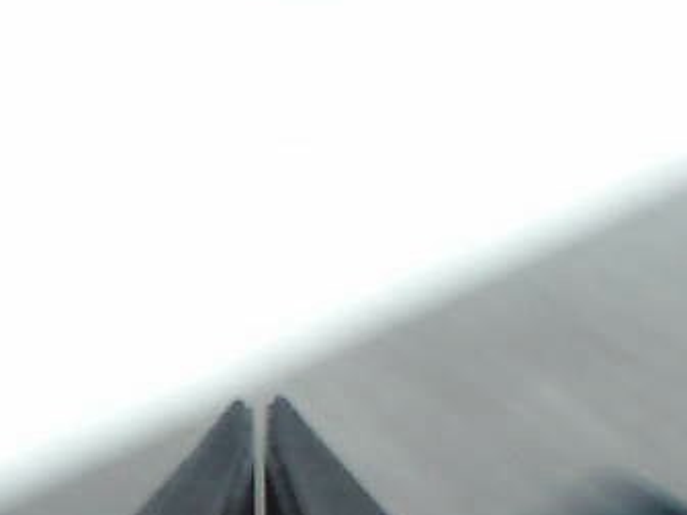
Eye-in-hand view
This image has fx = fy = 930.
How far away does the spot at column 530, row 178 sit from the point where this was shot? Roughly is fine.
106 centimetres
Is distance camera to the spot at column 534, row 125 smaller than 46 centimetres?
no
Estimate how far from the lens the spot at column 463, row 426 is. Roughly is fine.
80 centimetres
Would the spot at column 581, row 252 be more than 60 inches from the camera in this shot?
no
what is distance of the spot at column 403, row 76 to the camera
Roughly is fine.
92 centimetres
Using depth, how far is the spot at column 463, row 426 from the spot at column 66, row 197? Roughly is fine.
38 centimetres
